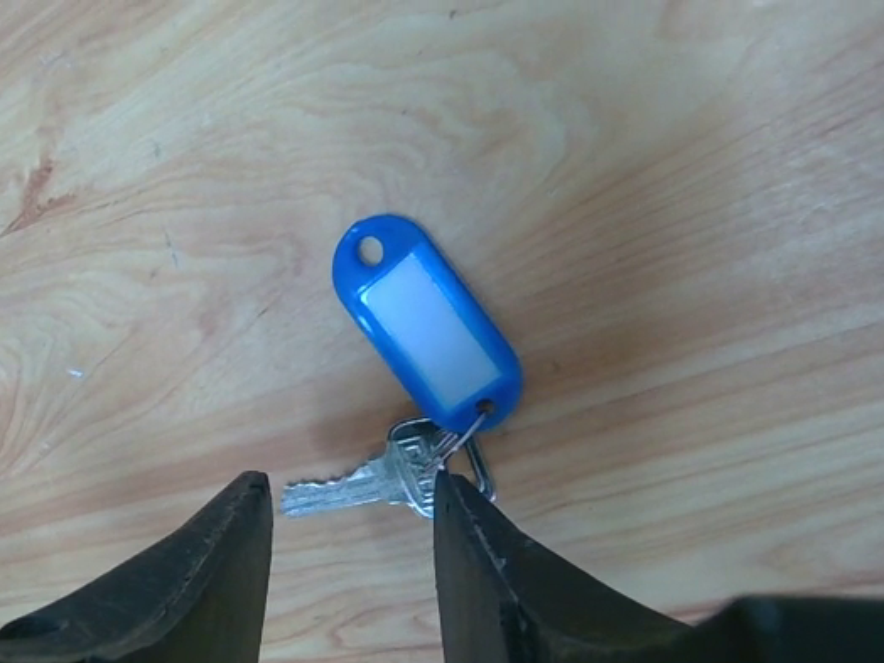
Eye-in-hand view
The blue tag — depth, in mm?

~143 millimetres

Is the tool tip left of the small metal key? Write 1 for yes and 0 for no.

1

hmm, the blue tag... left of my hand or right?

right

Measured only along the gripper's pointing direction, how far away from the fingertips is the small metal key, in mm?

~7 millimetres

